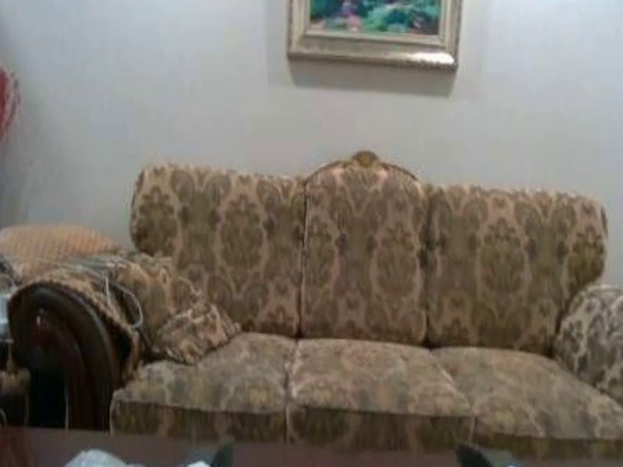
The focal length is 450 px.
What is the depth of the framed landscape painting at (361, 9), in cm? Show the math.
Actual size ≈ 76.2 cm
Edge pixels: (291, 6), (460, 15)
Size in pixels = √((460 - 291)² + (15 - 6)²) = 169 px
Distance from the camera = focal length · actual size / size in pixels = 450 · 76.2 / 169 = 202.9 cm
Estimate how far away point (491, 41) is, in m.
2.061
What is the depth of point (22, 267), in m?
1.631
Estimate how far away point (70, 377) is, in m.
1.345
